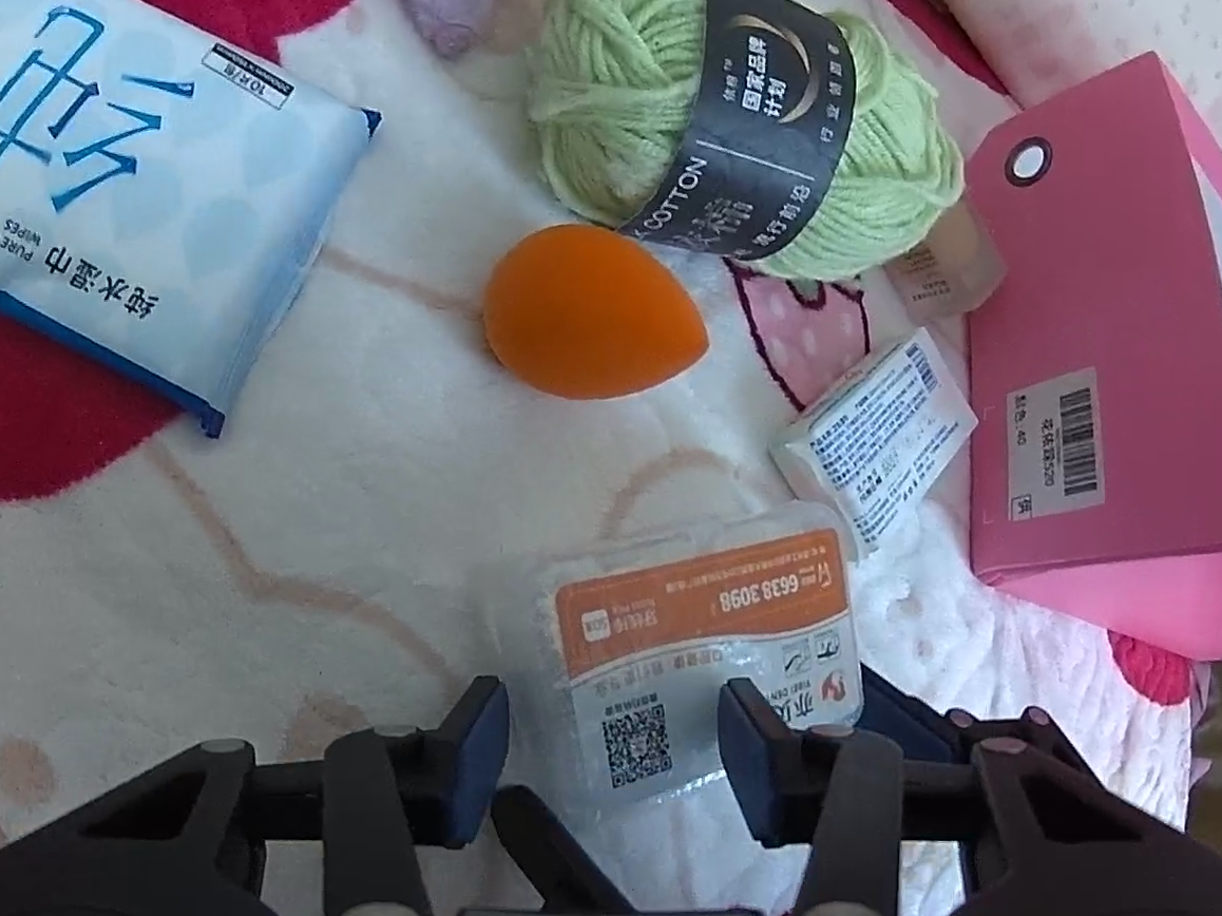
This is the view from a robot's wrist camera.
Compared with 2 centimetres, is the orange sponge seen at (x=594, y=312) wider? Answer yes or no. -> yes
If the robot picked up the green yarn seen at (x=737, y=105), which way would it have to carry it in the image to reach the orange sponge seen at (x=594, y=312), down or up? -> down
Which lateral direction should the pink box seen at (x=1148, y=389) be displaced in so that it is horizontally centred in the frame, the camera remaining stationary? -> left
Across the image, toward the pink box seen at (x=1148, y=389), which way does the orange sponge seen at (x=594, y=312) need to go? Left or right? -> right
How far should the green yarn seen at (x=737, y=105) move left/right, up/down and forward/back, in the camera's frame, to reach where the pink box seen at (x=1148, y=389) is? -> 14.5 centimetres to the right / 5.1 centimetres down / 5.1 centimetres forward
